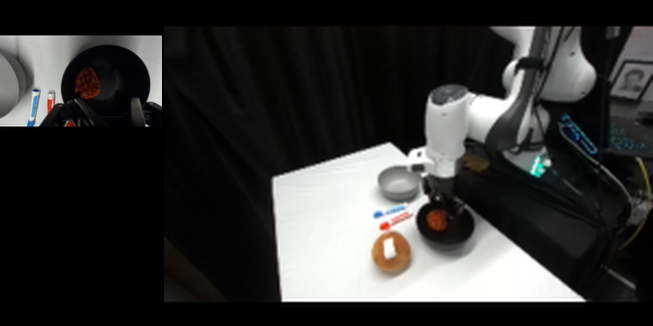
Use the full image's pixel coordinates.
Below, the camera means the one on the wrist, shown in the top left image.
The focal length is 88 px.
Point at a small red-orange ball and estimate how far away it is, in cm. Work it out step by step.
Pixel: (87, 83)
Endpoints: (87, 67), (87, 98)
Size in the image = 98 - 67 = 31 px
Actual size: about 7.4 cm
Distance from the camera = focal length * actual size / size in the image = 88 * 7.4 / 31 = 21.0 cm
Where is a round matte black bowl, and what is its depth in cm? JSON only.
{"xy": [139, 69], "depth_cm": 17.4}
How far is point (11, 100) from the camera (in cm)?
23.5
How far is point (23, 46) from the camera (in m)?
0.218
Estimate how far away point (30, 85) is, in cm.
24.2
